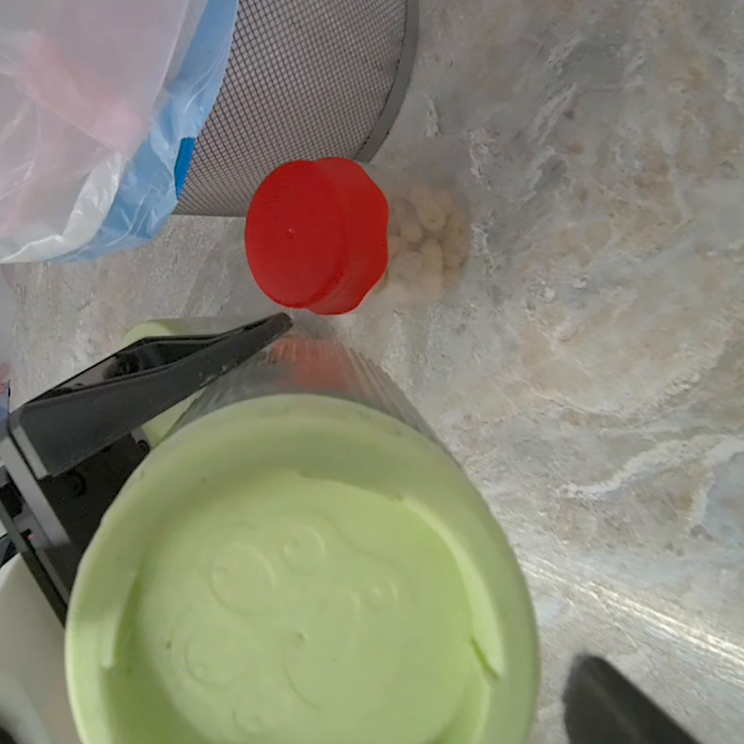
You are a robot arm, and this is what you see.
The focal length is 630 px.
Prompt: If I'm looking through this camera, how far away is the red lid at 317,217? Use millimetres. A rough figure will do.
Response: Approximately 291 millimeters

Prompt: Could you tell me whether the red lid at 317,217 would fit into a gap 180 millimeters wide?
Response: Yes

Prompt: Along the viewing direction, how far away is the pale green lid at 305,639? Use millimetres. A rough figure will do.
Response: Approximately 104 millimeters

